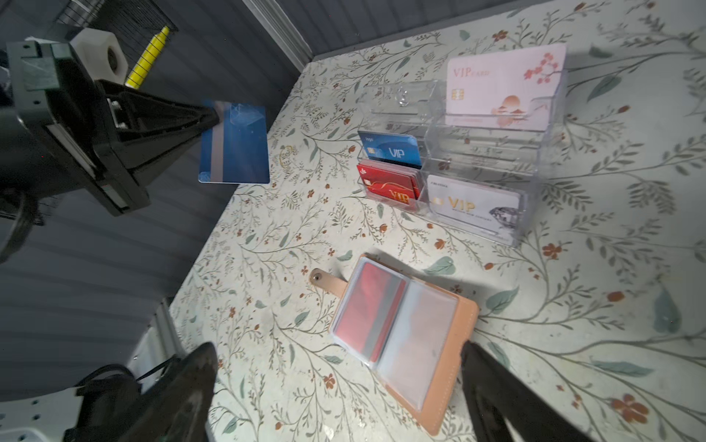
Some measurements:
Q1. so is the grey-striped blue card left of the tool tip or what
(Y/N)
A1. Y

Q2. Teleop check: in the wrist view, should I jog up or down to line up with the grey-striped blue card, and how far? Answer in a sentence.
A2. On the wrist cam picture, the grey-striped blue card is away from where the fingers aim, vertically, by 4.0 cm up.

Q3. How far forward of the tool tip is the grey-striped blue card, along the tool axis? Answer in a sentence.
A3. For the fingertips to be even with the grey-striped blue card, the arm must advance 15.5 cm.

